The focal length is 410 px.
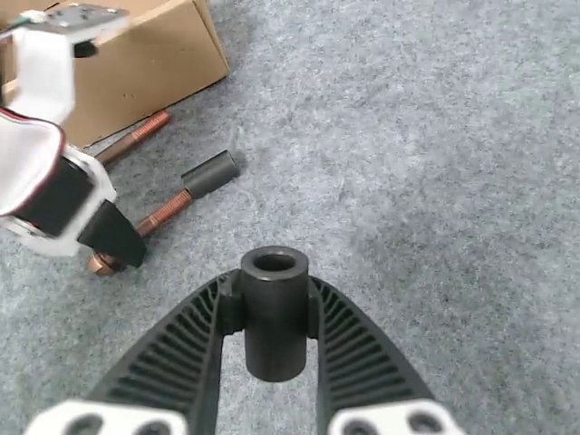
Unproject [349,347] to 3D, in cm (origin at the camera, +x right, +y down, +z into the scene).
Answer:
(1.2, 3.1, 9.7)

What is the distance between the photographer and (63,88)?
18.7 cm

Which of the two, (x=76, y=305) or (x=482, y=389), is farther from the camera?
(x=76, y=305)

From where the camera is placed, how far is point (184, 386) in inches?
3.32

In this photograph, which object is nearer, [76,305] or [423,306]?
[423,306]

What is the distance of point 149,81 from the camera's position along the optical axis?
0.917 feet

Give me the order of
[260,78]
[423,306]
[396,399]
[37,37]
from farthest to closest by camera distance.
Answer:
[260,78], [423,306], [37,37], [396,399]

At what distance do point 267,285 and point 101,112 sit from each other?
234 mm

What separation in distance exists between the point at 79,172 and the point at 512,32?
276 mm

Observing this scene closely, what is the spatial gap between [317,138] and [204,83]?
0.326ft

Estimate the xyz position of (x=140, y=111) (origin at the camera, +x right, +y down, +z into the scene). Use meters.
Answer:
(-0.115, -0.077, 0.298)

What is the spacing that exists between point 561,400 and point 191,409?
0.182m

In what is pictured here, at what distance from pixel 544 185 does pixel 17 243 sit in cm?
33.7

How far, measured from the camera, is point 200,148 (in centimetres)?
28.5

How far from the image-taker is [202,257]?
0.251m

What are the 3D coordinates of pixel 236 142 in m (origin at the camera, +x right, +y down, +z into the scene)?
(-0.042, -0.052, 0.281)

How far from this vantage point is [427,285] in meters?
0.218

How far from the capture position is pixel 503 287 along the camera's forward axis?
210 mm

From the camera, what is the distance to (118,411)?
0.073 m

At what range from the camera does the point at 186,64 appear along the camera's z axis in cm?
28.1

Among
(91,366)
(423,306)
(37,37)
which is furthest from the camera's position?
(91,366)

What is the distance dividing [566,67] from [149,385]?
0.290 metres

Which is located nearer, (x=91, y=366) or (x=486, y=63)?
(x=91, y=366)
